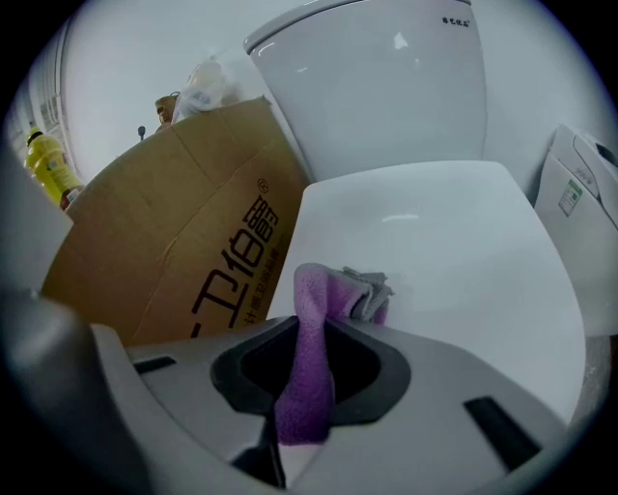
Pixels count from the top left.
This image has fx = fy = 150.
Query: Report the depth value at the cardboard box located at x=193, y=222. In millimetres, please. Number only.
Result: 172
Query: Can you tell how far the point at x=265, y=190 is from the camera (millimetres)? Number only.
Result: 308
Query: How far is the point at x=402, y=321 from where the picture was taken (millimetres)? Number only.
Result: 104
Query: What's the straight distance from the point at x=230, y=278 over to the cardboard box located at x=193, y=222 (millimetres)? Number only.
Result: 104
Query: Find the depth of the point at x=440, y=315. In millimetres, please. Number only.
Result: 91
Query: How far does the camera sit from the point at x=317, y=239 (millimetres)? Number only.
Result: 188
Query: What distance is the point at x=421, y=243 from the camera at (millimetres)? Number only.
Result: 128
